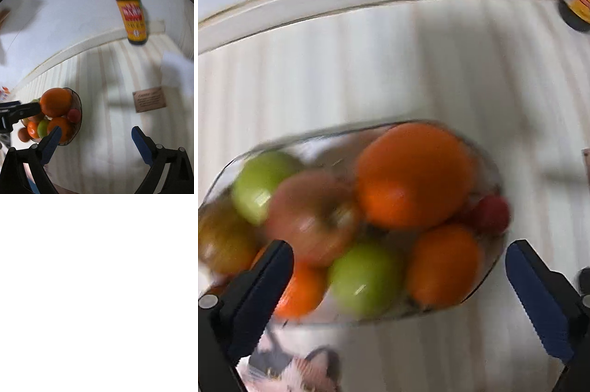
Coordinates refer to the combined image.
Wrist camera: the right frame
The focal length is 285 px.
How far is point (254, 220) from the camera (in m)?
0.201
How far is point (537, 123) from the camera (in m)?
0.258
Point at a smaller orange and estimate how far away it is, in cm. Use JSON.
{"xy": [445, 264], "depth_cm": 17.7}
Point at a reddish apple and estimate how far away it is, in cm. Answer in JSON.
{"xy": [311, 214], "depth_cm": 15.1}
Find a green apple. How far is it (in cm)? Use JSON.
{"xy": [264, 183], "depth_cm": 19.6}
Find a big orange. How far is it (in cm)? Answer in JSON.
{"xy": [415, 174], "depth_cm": 17.2}
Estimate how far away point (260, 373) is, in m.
0.216
